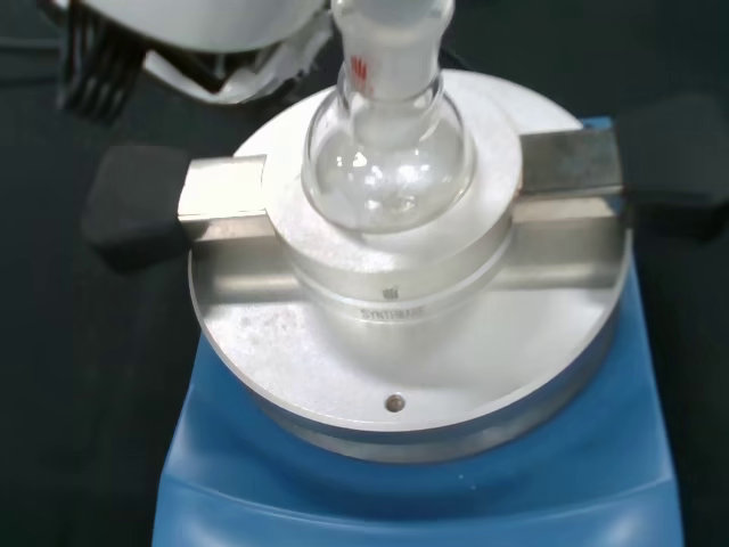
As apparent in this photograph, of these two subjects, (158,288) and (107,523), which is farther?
(158,288)

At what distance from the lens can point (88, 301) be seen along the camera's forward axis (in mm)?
341

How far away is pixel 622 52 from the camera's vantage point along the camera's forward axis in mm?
385

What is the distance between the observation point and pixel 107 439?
0.30m

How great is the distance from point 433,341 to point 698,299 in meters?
0.14

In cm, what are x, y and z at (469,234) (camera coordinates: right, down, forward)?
(2.9, -1.2, 19.8)

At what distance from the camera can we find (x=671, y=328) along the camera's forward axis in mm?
294

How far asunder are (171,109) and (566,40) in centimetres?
23.0

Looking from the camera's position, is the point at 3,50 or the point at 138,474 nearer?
the point at 138,474

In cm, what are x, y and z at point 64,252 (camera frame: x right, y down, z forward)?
(-15.5, -1.1, 36.0)

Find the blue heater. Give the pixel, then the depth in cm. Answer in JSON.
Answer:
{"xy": [409, 490], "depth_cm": 23.4}

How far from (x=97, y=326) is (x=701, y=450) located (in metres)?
0.27

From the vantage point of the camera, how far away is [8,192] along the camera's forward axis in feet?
1.27

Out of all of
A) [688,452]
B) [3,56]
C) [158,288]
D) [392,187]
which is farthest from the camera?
[3,56]

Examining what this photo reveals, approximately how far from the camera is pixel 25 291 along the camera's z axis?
34.8cm

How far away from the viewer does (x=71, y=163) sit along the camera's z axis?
15.56 inches

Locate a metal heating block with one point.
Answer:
[398,285]

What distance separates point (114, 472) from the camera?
29.2 cm

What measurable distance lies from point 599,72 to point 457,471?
0.811 ft

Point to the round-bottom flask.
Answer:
(386, 153)
